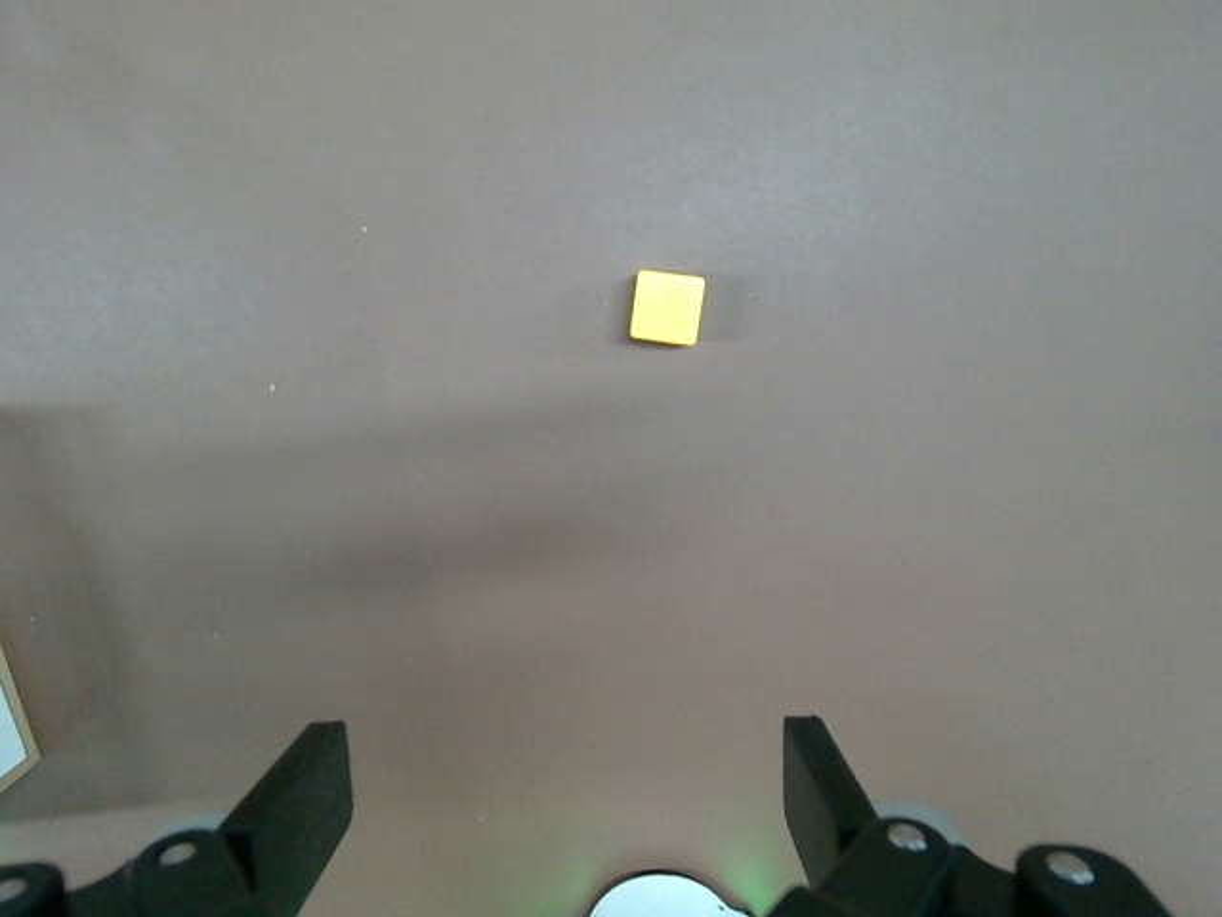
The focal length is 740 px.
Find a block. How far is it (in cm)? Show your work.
Location: (669, 310)
Opposite edges: (662, 344), (671, 272)
Size in the image = √((671 − 662)² + (344 − 272)²) = 73 px
Physical size ≈ 5.4 cm
Distance = focal length × physical size ÷ size in the image = 740 × 5.4 ÷ 73 = 54.7 cm
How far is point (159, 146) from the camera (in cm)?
57.8
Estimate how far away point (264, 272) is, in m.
0.598
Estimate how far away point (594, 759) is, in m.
0.691
